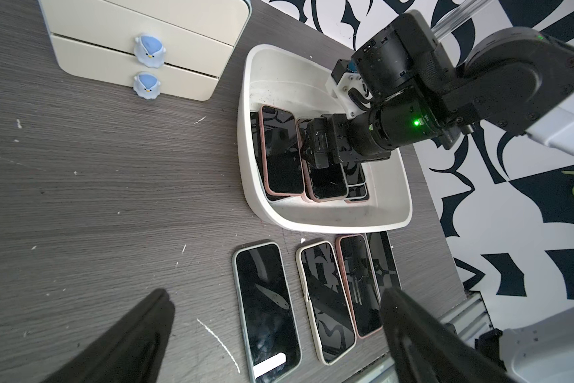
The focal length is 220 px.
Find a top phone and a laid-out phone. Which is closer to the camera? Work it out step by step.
Top phone: at (280, 151), depth ≈ 37.4 cm
Laid-out phone: at (269, 332), depth ≈ 28.8 cm
Comparison: 28.8 < 37.4
Answer: laid-out phone
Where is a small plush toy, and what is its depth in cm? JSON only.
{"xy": [149, 50], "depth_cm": 23.3}
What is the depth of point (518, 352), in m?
0.312
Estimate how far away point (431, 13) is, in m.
0.676
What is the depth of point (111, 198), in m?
0.248
